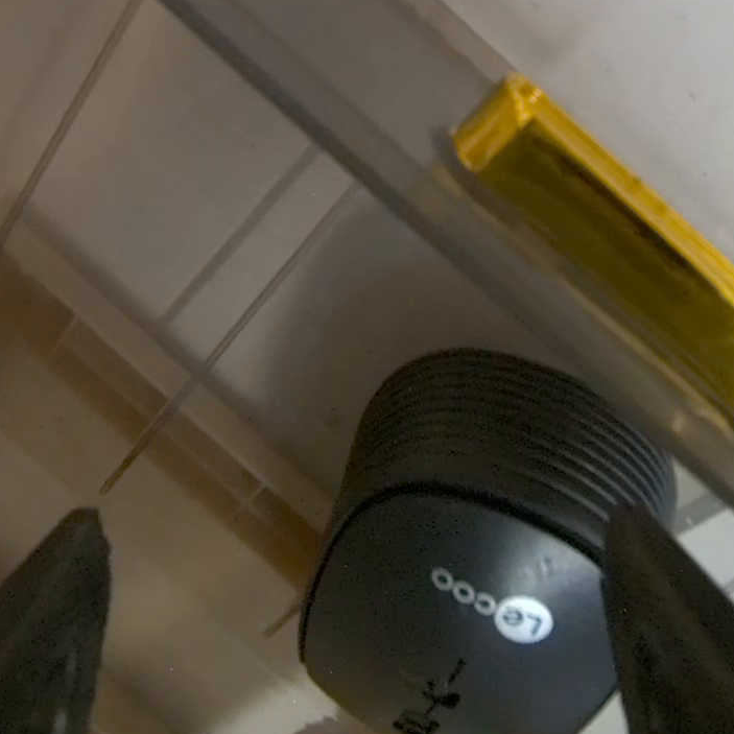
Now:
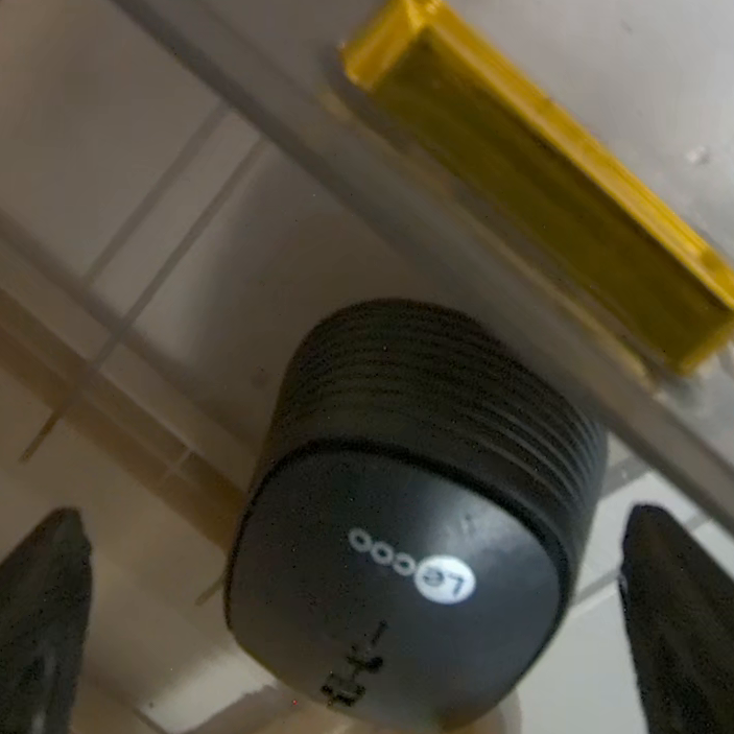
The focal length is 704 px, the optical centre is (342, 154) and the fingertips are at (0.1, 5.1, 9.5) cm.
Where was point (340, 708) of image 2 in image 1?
out of view
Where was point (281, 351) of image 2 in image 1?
[356, 395]
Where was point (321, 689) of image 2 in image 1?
[392, 724]
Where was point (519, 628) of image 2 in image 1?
[591, 669]
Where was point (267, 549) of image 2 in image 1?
[348, 586]
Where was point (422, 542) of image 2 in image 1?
[502, 583]
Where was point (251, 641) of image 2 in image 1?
[323, 675]
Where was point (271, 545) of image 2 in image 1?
[352, 582]
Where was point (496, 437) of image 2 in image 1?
[572, 484]
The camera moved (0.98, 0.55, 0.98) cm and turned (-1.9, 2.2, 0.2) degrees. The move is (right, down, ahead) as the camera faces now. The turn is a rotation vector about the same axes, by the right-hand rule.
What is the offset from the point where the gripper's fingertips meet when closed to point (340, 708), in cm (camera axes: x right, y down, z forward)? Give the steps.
Match in image 1: out of view, so can't triangulate
Estimated depth ≈ 13.7 cm
Right of the camera ≈ 0.0 cm
Down from the camera ≈ 10.1 cm
Offset = (right, down, depth) − fingertips = (0.0, 10.1, 13.7) − (0.1, 5.1, 9.5) = (-0.1, 5.0, 4.2) cm
Between the fingers? no
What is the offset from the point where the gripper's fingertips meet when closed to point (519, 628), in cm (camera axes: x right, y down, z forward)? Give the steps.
Match in image 1: (591, 669)
Lens distortion: small
With the camera's turn undone = (591, 669) rotated by (1.9, -2.2, -0.2) degrees = (557, 627)
Parallax in x = 557 − 519 = 38 px
Pixels from centre = 557 − 342 = 215 px
Depth = (focal length × move right − pixels from centre × move ahead) ÷ parallax = (704 × 0.98 − 215 × 0.98) ÷ 38 = (689.92 − 210.7) ÷ 38 = 479.22 ÷ 38 = 12.6 cm
Right of the camera ≈ 3.2 cm
Down from the camera ≈ 7.9 cm
Offset = (right, down, depth) − fingertips = (3.2, 7.9, 12.6) − (0.1, 5.1, 9.5) = (3.1, 2.8, 3.1) cm
Between the fingers? no
